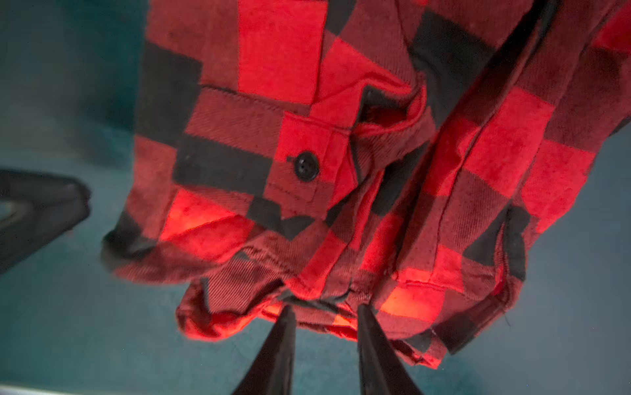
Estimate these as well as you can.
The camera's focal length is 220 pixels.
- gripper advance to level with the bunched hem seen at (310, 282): 0.7 in.
